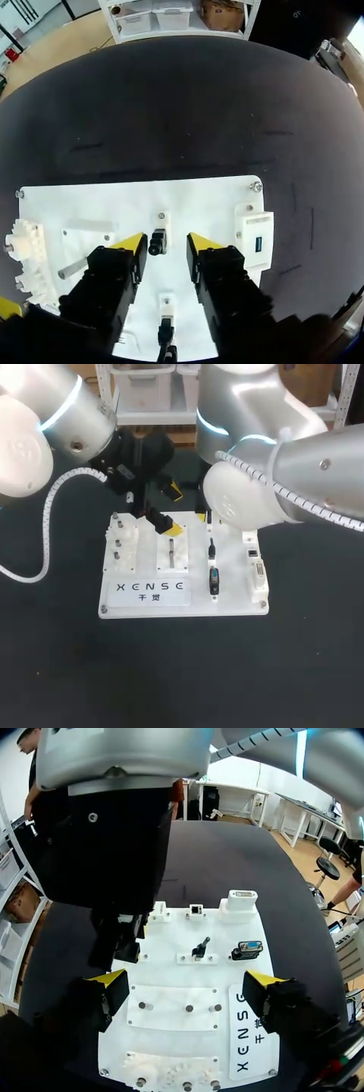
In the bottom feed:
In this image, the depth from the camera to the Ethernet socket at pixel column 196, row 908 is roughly 270 mm.
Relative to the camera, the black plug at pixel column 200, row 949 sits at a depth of 201 mm.
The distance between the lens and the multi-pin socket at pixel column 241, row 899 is 228 mm.
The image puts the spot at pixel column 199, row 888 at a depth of 329 mm.
